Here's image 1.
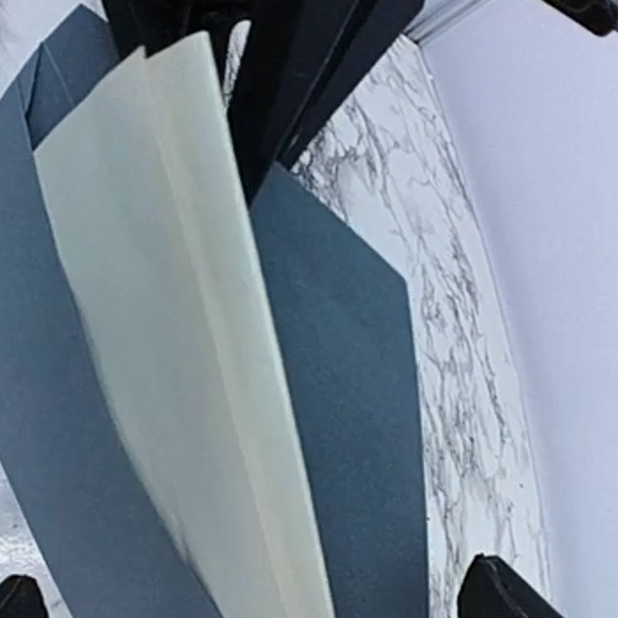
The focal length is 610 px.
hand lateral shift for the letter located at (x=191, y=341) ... left: 10 millimetres
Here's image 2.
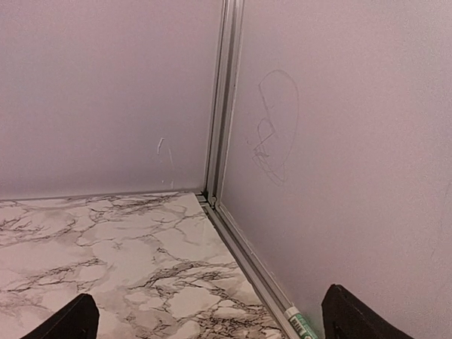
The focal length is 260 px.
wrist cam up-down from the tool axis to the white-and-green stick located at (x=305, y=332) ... down: 193 millimetres
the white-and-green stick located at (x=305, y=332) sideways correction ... right: 121 millimetres
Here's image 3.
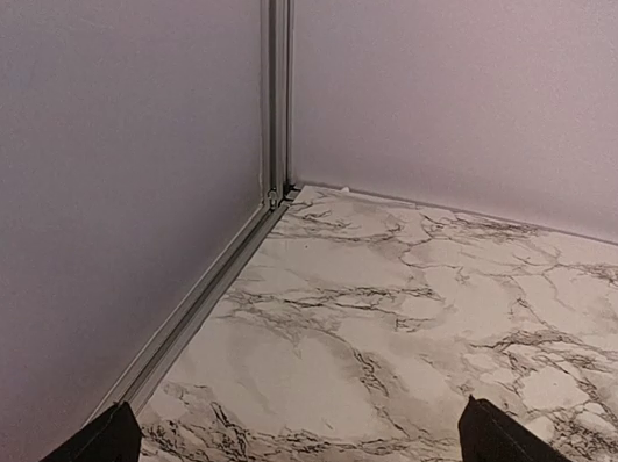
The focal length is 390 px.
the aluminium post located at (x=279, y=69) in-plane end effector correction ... left: 23 millimetres, then up: 74 millimetres
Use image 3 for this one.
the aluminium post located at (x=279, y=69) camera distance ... 454 millimetres
